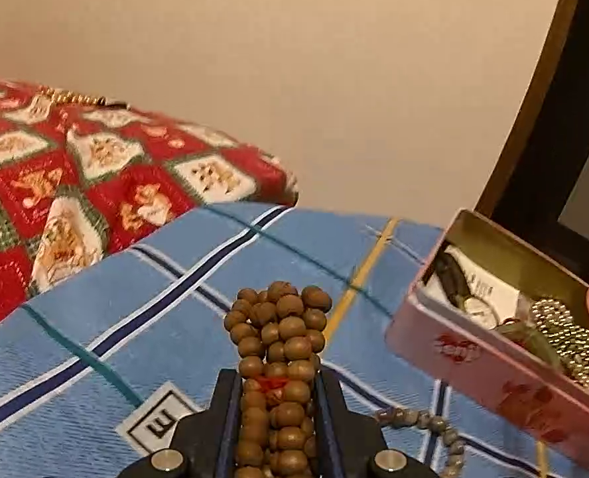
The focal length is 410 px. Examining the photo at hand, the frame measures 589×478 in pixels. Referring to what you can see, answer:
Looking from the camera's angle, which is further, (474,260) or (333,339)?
(474,260)

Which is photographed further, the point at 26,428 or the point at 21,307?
the point at 21,307

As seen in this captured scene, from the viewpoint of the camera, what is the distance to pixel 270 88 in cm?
132.0

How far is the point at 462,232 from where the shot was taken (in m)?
0.339

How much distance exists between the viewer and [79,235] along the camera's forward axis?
0.823ft

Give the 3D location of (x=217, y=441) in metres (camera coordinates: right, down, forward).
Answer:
(-0.016, 0.044, 0.080)

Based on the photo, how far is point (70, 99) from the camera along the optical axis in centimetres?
51.2

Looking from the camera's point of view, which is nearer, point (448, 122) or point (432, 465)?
point (432, 465)

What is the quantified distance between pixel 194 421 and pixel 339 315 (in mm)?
166

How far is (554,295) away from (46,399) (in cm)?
37.6

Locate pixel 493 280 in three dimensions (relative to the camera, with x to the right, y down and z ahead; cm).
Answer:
(17.9, 3.3, 33.4)

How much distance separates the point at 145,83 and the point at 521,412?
158.0cm

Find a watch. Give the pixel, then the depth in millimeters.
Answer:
[476, 304], 278 millimeters

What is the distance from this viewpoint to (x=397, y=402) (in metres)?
0.203

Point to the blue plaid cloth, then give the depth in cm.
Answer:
[58,391], 13.3 cm

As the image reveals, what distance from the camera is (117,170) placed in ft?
1.083

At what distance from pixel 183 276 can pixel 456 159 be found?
1.217m

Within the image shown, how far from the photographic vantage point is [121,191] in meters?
0.305

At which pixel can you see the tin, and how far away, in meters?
(503, 384), 0.204 meters

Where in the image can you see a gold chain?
[71,97]

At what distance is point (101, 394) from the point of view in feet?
0.471
